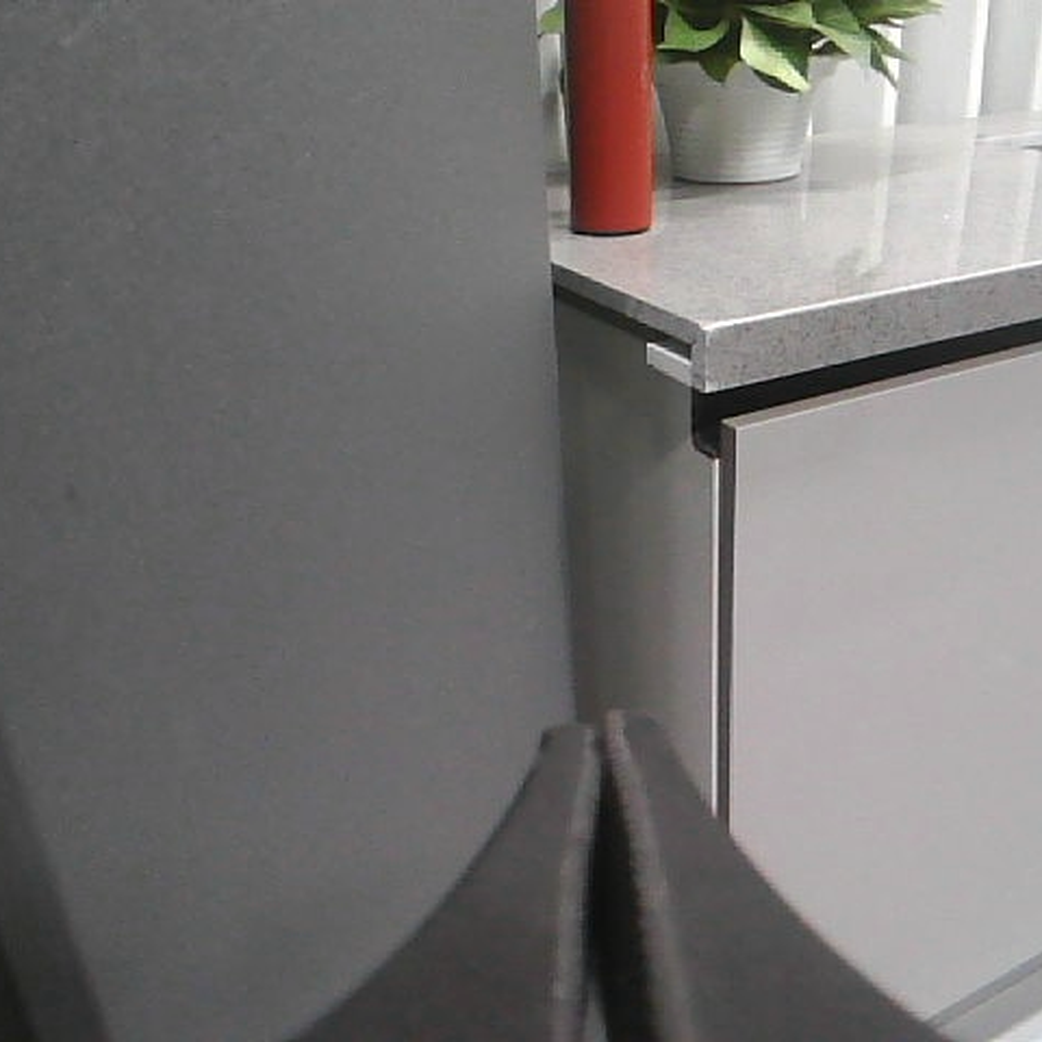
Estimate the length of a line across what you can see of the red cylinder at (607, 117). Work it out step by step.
Real span ≈ 7.0 cm
Edge pixels: (569, 117), (652, 117)
Span in pixels = 652 - 569 = 83 px
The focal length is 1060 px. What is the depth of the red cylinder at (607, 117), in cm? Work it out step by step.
Distance from the camera = focal length * real span / span in pixels = 1060 * 7.0 / 83 = 89.4 cm
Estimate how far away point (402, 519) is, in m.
0.608
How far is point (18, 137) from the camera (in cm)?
43.0
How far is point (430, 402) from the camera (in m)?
0.597
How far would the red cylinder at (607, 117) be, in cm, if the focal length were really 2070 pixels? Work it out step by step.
Distance from the camera = focal length * real span / span in pixels = 2070 * 7.0 / 83 = 174.6 cm
